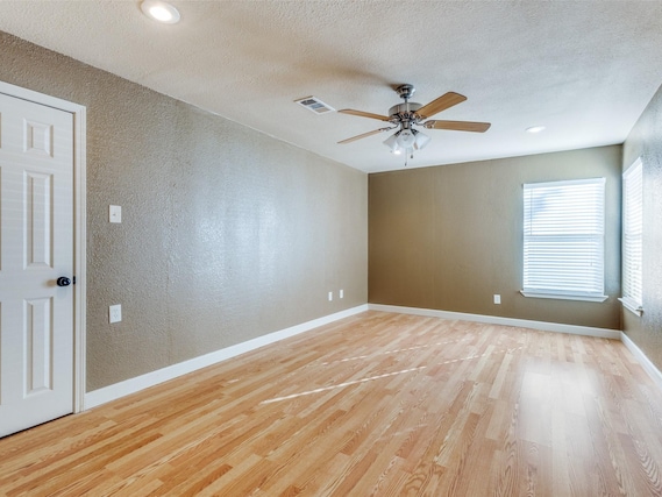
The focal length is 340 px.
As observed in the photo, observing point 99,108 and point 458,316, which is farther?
point 458,316

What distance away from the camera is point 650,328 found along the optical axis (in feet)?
9.61

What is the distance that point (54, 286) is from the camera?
2.23m

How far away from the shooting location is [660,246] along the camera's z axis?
105 inches

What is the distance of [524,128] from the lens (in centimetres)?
358

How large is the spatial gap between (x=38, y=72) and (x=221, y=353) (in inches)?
100

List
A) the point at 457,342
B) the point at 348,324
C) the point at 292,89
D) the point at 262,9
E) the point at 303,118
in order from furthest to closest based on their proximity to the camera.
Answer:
1. the point at 348,324
2. the point at 457,342
3. the point at 303,118
4. the point at 292,89
5. the point at 262,9

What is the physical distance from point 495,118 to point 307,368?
2968mm

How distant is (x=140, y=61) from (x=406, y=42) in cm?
178

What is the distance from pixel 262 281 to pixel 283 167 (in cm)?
139

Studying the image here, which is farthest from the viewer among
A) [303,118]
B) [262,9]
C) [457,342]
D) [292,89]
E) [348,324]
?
[348,324]

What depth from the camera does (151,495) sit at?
153cm

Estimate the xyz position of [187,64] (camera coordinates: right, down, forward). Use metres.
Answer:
(-0.99, -1.28, 2.37)

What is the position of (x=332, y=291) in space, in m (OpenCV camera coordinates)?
(0.02, 0.64, 5.03)

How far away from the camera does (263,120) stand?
3.43 meters

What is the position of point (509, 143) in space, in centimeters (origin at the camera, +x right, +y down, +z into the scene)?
(217, -128, 413)

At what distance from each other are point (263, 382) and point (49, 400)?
1.39 metres

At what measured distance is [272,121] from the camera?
346cm

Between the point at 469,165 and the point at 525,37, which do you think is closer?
the point at 525,37

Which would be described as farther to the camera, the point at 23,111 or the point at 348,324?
the point at 348,324

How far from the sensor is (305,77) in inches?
98.9

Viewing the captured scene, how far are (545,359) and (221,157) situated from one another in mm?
3765

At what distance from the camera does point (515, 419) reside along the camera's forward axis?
7.17ft
